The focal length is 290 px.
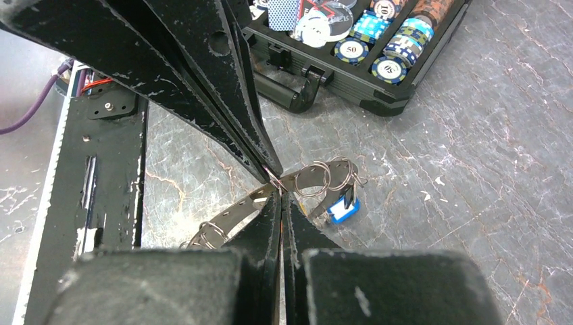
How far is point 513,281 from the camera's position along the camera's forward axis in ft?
0.927

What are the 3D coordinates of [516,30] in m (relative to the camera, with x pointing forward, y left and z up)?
(0.411, -0.328, 0.189)

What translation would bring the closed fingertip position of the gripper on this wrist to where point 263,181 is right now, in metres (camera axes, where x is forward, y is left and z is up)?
(0.005, 0.010, 0.007)

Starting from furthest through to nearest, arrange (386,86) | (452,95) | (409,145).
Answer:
(452,95) → (409,145) → (386,86)

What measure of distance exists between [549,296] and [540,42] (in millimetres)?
332

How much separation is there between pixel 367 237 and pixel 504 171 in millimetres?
176

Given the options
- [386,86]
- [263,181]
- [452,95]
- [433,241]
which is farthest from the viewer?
[452,95]

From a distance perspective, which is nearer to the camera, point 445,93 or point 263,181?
point 263,181

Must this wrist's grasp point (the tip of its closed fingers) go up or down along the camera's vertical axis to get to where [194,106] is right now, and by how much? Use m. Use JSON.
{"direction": "up", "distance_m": 0.039}

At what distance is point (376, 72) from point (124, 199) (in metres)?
0.339

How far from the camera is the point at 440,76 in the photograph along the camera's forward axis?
390 millimetres

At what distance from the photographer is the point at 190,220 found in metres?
0.340

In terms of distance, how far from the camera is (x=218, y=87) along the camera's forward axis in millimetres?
112

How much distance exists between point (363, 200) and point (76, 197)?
352 millimetres

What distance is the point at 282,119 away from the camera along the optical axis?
385mm

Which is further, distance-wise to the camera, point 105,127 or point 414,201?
point 105,127

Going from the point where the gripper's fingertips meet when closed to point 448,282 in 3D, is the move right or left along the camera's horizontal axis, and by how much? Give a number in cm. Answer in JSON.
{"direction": "right", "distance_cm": 1.9}

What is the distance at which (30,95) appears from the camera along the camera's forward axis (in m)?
0.445

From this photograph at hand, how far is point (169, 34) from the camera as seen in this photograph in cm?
9.6

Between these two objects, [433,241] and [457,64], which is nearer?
[433,241]

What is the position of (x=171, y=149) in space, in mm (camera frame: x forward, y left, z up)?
(382, 148, 18)

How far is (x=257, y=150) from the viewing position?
0.139 metres

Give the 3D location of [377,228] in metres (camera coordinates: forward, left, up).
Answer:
(0.316, -0.100, -0.070)

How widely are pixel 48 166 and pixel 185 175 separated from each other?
0.634 ft

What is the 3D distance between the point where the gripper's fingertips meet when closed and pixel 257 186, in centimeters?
20.2

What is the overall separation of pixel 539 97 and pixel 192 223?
454 mm

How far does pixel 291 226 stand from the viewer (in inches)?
3.83
